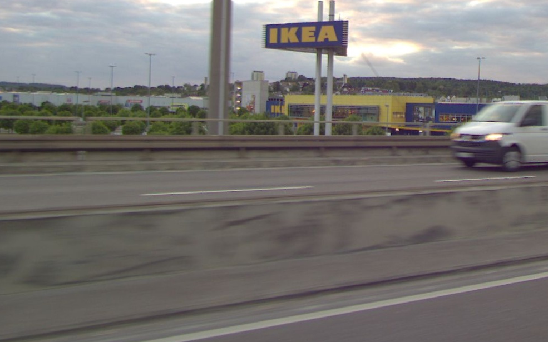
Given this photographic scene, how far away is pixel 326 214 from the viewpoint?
18.4ft

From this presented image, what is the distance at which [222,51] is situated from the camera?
64.4 ft

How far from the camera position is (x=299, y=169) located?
1380 cm

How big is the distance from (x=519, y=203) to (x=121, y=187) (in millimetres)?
6831

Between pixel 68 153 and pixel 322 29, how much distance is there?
59030mm

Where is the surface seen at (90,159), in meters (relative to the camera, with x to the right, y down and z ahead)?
(-4.21, -0.30, 13.89)

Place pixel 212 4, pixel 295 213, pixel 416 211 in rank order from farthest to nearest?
pixel 212 4, pixel 416 211, pixel 295 213

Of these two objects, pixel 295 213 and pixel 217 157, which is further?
pixel 217 157

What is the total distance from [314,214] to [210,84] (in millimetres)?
15019

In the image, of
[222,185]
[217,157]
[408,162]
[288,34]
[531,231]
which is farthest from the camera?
[288,34]

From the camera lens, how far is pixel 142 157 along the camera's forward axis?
46.6 ft

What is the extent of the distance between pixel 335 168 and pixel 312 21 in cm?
5925

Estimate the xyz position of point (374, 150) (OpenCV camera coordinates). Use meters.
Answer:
(3.05, -0.59, 16.47)

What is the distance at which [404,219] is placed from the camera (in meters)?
5.99

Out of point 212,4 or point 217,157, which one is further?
point 212,4

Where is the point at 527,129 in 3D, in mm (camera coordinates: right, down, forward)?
(6774, -1016, 13760)

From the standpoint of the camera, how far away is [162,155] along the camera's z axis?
566 inches

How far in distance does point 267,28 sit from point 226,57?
5678 centimetres

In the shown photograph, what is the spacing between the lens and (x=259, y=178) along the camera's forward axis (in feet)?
38.6

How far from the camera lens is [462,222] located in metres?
6.19

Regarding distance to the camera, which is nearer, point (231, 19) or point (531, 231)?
point (531, 231)

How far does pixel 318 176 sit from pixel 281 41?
63152mm

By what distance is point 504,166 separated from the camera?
49.3 ft
